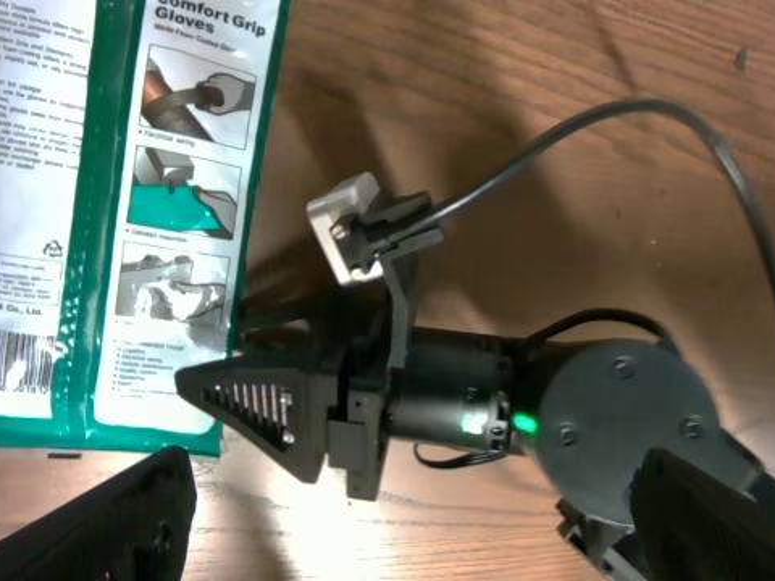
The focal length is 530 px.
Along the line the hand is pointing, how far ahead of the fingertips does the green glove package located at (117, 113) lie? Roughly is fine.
approx. 196 millimeters
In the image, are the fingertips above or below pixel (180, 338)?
below
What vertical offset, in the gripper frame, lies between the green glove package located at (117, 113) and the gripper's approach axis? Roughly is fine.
38 millimeters up
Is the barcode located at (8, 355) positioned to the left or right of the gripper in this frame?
left
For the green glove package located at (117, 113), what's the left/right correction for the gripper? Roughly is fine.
143 millimeters left
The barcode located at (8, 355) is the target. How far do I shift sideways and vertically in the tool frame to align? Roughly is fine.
201 millimeters left / 72 millimeters down
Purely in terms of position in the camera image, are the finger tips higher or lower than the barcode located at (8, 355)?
lower
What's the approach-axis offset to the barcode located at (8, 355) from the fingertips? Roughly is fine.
approx. 149 millimeters
